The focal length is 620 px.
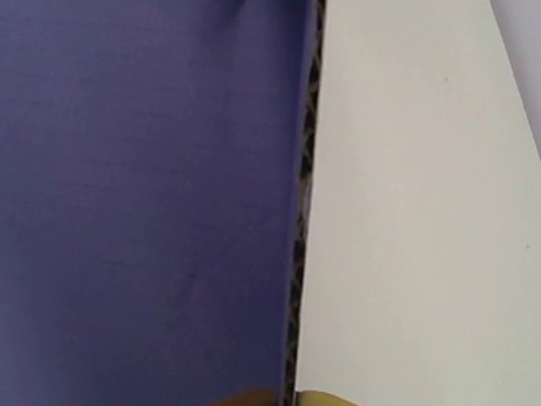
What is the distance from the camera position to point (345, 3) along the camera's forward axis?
1.048 ft

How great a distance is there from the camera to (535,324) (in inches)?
16.54

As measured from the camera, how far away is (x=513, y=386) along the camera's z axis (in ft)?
1.26

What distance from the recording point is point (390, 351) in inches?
11.85

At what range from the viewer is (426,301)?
1.081ft

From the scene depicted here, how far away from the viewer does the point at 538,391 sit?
40.8 centimetres

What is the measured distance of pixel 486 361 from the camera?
0.36m

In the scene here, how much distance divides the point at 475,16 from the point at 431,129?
12.2 cm

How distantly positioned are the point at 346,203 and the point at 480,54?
0.20m

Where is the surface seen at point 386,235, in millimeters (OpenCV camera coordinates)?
(59, 16, 313)

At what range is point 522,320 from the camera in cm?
40.7

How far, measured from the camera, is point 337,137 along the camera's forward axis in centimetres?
29.6

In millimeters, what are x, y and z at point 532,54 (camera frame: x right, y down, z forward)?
(200, -113, 460)

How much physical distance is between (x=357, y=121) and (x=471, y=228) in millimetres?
119

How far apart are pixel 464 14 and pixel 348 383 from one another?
27.2cm

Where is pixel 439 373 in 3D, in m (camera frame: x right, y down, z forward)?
(0.091, 0.091, 0.327)

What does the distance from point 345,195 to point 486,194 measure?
148 millimetres
